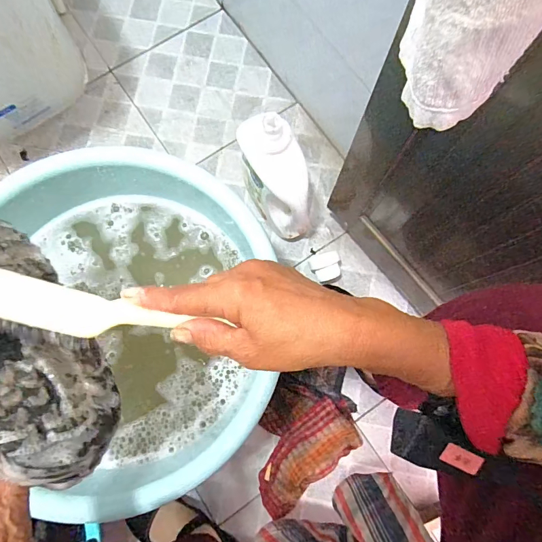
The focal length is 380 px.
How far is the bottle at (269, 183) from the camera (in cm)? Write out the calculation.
Edge pixels: (262, 112), (291, 240)
Real span ≈ 22.9 cm
Apparent span = √((291 - 262)² + (240 - 112)²) = 131 px
Depth = focal length · real span / apparent span = 380 · 22.9 / 131 = 66.4 cm
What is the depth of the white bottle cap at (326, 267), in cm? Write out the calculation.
Edge pixels: (327, 251), (327, 284)
Real span ≈ 6.4 cm
Apparent span = 284 - 251 = 33 px
Depth = focal length · real span / apparent span = 380 · 6.4 / 33 = 73.7 cm
